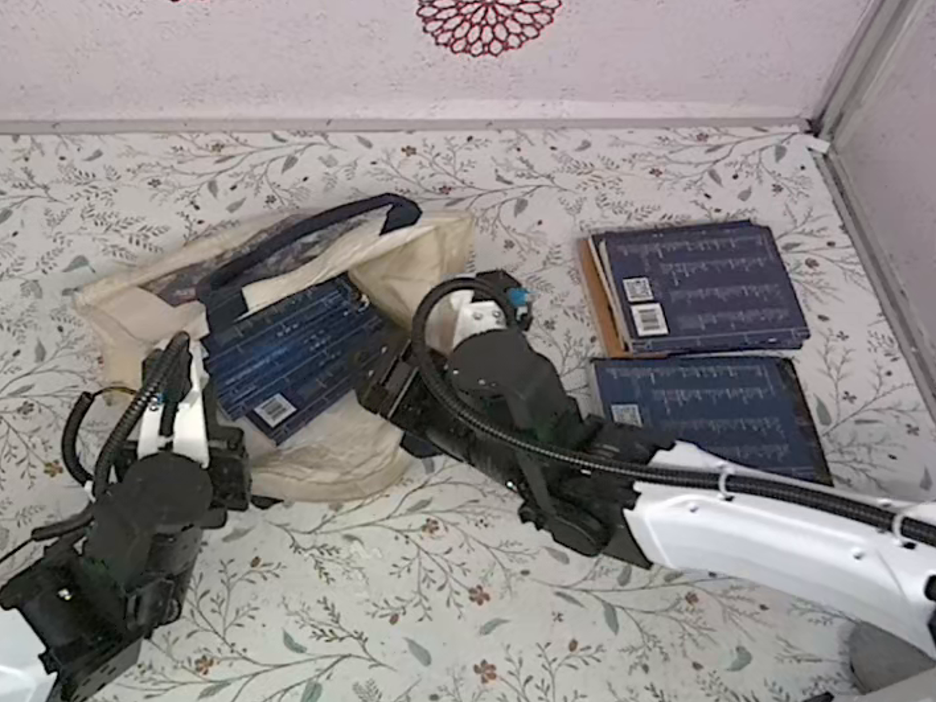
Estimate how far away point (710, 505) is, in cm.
56.1
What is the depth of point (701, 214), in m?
1.16
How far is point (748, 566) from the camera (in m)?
0.55
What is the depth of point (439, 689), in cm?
81.9
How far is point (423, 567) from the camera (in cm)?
88.5
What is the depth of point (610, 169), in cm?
120.3
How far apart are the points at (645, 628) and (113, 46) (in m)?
0.85
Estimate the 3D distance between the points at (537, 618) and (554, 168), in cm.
54.4
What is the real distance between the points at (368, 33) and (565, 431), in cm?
65.3
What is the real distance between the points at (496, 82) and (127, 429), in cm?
80.1
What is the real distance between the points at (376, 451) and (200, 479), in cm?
31.7
